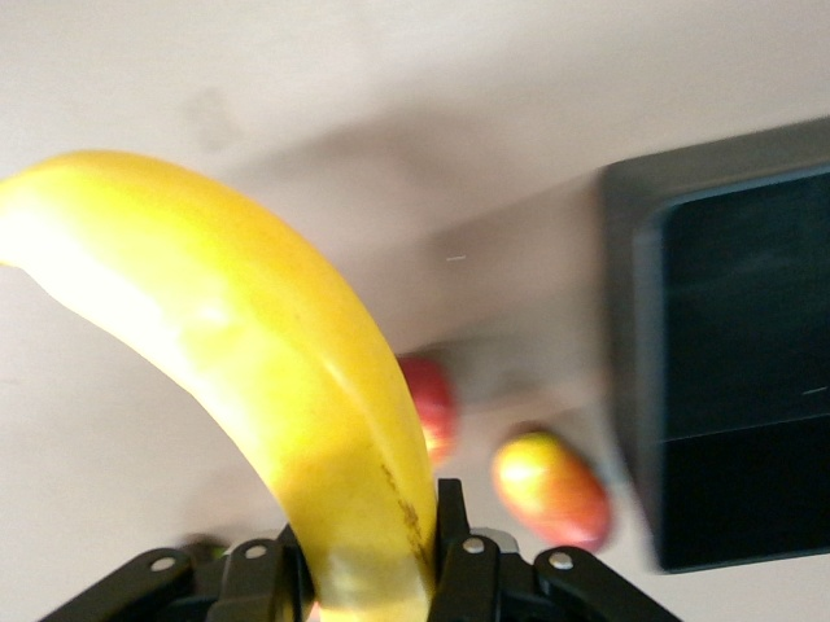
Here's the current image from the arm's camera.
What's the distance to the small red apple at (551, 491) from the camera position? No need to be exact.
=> Approx. 14 inches
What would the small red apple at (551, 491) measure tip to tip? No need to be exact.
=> Approx. 4 inches
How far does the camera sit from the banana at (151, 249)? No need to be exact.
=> Approx. 4 inches
